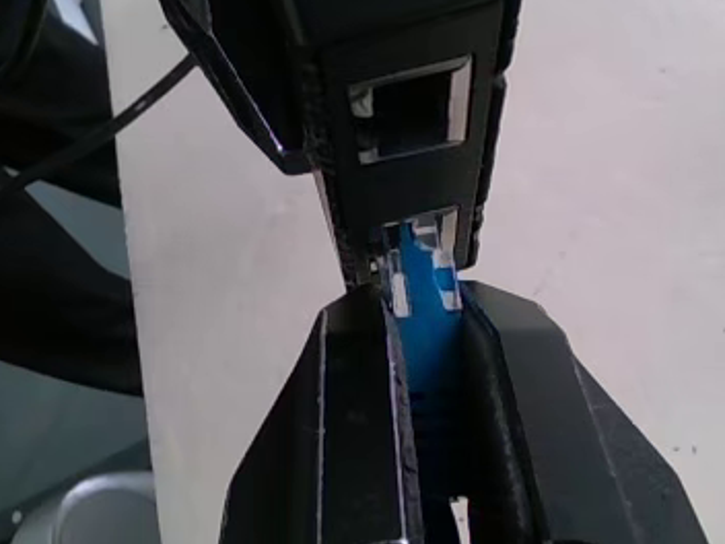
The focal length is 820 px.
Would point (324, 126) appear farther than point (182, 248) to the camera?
No

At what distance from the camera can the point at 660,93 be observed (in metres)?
0.26

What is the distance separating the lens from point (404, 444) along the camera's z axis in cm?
6.6

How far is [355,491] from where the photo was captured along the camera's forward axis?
0.06 meters

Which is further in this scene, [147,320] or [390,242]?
[147,320]

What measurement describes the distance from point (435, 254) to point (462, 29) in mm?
27

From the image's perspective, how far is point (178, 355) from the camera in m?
0.31

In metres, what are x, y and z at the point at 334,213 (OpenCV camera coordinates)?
(-0.003, -0.007, 0.095)

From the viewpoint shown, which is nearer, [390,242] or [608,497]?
[608,497]

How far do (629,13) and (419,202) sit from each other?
0.742 feet

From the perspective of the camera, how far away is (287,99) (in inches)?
3.91

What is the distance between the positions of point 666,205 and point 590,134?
0.04 metres

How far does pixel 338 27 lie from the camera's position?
7.7 centimetres

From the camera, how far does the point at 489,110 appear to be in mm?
87

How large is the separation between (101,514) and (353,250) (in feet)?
1.22

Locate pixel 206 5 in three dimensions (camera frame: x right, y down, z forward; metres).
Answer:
(-0.018, -0.030, 0.092)

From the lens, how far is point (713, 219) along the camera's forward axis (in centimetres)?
23.5

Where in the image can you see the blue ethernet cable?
[425, 308]
